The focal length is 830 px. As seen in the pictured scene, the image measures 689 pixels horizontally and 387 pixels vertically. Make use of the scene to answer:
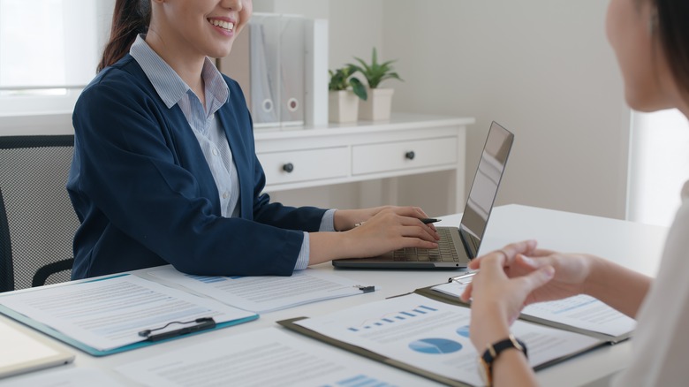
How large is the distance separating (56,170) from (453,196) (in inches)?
71.0

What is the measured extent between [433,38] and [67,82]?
5.01ft

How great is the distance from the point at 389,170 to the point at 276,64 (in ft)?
1.90

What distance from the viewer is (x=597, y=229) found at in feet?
5.69

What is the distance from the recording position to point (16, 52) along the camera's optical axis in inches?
104

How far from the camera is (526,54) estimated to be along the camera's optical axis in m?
3.18

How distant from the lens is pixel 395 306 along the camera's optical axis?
3.73ft

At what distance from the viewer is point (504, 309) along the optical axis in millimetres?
865

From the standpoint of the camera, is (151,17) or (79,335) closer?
(79,335)

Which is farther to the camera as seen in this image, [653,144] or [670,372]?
[653,144]

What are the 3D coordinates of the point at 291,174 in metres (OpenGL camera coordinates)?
(-0.18, 0.06, -2.74)

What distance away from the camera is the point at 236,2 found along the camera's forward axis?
5.34 ft

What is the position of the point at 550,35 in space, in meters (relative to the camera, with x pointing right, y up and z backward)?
(0.77, 0.59, -3.08)

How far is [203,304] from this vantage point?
1154 mm

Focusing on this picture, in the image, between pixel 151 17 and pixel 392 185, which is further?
pixel 392 185

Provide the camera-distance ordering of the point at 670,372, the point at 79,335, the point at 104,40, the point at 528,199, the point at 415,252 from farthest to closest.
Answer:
the point at 528,199, the point at 104,40, the point at 415,252, the point at 79,335, the point at 670,372

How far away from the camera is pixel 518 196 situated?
329cm

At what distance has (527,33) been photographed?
10.3ft

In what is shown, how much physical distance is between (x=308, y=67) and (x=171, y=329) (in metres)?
1.96

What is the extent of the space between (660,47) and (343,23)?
283cm

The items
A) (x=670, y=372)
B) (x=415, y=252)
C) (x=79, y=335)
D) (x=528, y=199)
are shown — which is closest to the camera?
(x=670, y=372)

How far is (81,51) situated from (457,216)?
5.08 ft

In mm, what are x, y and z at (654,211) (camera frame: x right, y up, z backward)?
(1074, -63, -2873)
